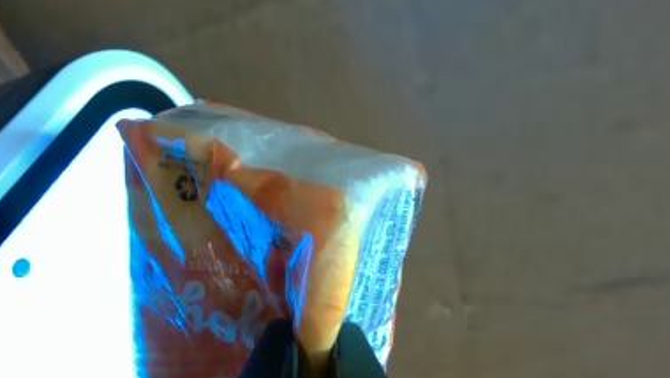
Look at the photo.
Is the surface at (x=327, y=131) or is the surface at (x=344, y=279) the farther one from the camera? the surface at (x=327, y=131)
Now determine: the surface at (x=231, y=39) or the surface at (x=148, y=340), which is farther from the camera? the surface at (x=231, y=39)
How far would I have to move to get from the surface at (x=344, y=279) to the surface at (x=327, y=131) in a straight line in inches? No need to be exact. ~5 in
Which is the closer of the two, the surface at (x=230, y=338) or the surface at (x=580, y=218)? the surface at (x=230, y=338)
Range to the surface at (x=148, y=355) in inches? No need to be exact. ~5 in
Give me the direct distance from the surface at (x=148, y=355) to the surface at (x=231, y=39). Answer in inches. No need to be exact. ~4 in
